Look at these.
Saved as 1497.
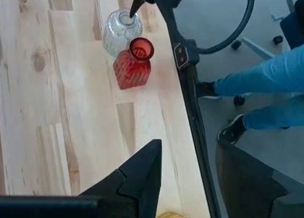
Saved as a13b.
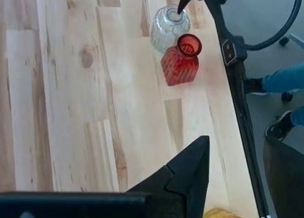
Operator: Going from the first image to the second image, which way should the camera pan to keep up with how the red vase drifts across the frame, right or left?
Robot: Right
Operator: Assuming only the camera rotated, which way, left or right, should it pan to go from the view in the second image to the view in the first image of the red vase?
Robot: Right
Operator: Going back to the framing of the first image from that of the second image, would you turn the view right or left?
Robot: Right
